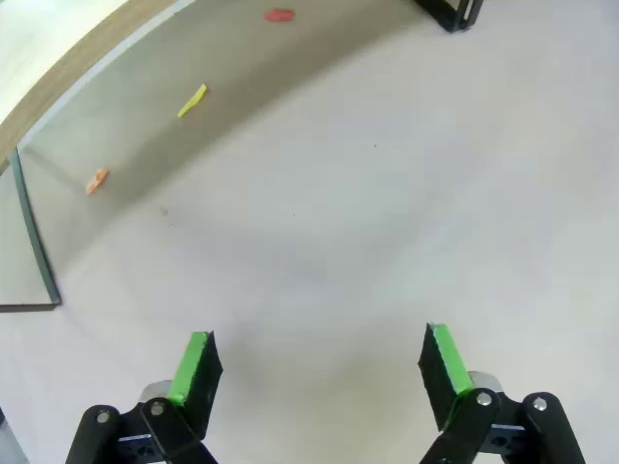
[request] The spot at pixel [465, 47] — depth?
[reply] 23.9 centimetres.
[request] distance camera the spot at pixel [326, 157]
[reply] 24.3 centimetres.
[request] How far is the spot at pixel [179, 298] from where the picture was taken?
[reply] 24.6 centimetres.
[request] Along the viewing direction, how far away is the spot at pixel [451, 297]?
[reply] 22.3 centimetres.
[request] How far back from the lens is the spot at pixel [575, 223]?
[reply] 21.5 centimetres.
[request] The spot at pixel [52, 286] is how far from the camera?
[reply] 26.2 centimetres.
